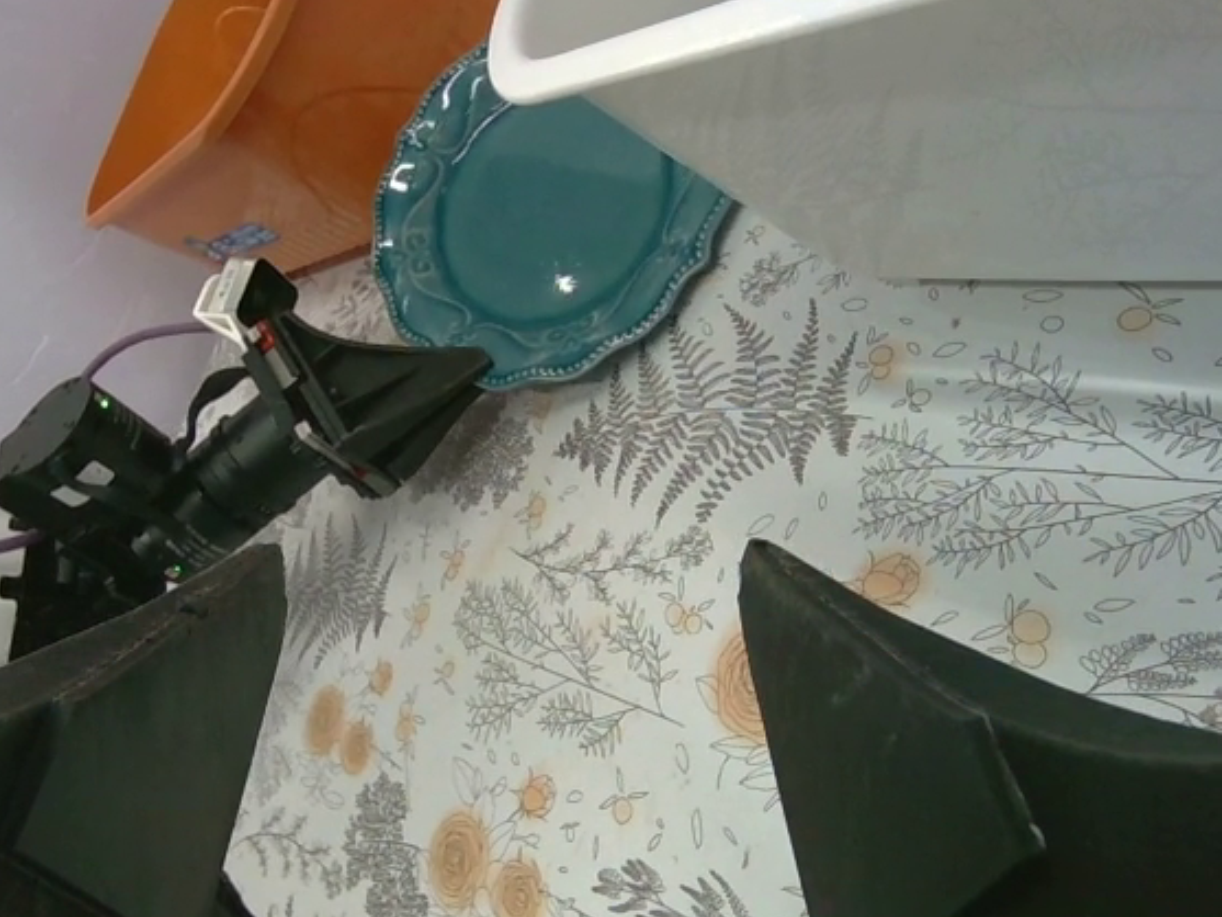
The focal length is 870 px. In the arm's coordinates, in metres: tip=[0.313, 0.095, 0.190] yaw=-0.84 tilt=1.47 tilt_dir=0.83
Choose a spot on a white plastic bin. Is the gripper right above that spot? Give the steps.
White plastic bin: pixel (981, 99)
Going straight down, the gripper lands at: (943, 733)
Gap right in the picture ≈ 0.085 m
Gap up in the picture ≈ 0.090 m
Picture right, in the arm's axes = (cos(yaw), sin(yaw)) = (cos(-0.84), sin(-0.84)) = (0.667, -0.745)
Picture up, in the arm's axes = (-sin(yaw), cos(yaw)) = (0.745, 0.667)
Move = gap right × picture right + gap up × picture up = 0.085 × (0.667, -0.745) + 0.090 × (0.745, 0.667) = (0.124, -0.003) m
Target = tip + move = (0.313, 0.095) + (0.124, -0.003) = (0.437, 0.092) m
Length of the move = √(0.124² + (-0.003)²) = 0.124 m
Lined up (within 0.02 m)? 0.124 ≥ 0.02, so no
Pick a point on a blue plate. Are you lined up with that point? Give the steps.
Blue plate: pixel (536, 233)
Going straight down, the gripper lands at: (943, 733)
Gap right in the picture ≈ -0.126 m
Gap up in the picture ≈ 0.269 m
Picture right, in the arm's axes = (cos(yaw), sin(yaw)) = (cos(-0.84), sin(-0.84)) = (0.667, -0.745)
Picture up, in the arm's axes = (-sin(yaw), cos(yaw)) = (0.745, 0.667)
Move = gap right × picture right + gap up × picture up = -0.126 × (0.667, -0.745) + 0.269 × (0.745, 0.667) = (0.116, 0.273) m
Target = tip + move = (0.313, 0.095) + (0.116, 0.273) = (0.429, 0.368) m
Length of the move = √(0.116² + 0.273²) = 0.297 m
Lined up (within 0.02 m)? 0.297 ≥ 0.02, so no
